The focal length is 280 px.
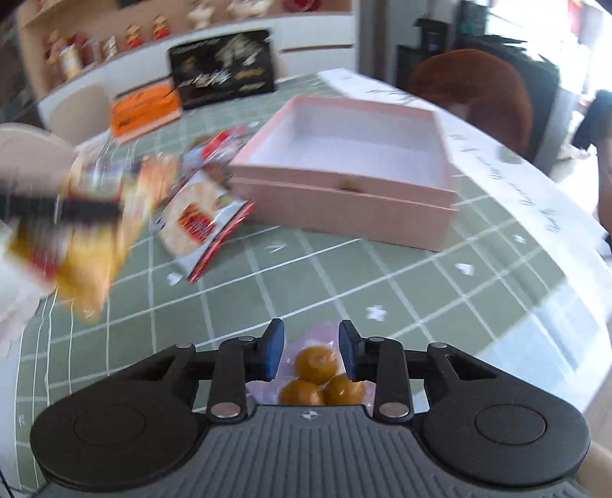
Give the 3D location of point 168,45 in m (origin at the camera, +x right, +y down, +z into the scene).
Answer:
(-0.636, -0.966, 0.912)

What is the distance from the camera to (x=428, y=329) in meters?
0.201

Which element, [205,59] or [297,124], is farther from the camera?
[205,59]

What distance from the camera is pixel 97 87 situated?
83.2cm

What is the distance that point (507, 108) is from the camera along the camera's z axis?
66.5cm

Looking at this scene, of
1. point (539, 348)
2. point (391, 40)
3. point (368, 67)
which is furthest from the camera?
point (368, 67)

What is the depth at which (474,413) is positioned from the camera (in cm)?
4.9

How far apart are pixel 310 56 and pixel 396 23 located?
1945 mm

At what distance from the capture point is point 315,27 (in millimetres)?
1086

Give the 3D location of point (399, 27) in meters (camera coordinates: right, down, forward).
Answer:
(0.939, -2.378, 2.114)

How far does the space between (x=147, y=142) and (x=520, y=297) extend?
2.024 feet

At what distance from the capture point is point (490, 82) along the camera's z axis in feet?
2.262

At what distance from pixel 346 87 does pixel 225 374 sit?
26.34 inches

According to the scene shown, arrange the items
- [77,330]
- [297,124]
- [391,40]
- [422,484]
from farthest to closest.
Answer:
[391,40], [297,124], [77,330], [422,484]

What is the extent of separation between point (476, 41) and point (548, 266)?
2.199 meters

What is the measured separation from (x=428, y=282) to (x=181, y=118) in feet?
1.876

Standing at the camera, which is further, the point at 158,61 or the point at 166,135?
the point at 158,61

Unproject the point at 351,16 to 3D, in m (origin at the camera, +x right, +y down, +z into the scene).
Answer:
(0.223, -1.258, 1.076)

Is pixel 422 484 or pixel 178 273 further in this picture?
pixel 178 273

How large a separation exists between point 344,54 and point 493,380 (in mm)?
1609

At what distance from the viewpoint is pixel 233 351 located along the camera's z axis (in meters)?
0.084

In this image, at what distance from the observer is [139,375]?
2.67 inches

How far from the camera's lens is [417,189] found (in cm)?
20.8
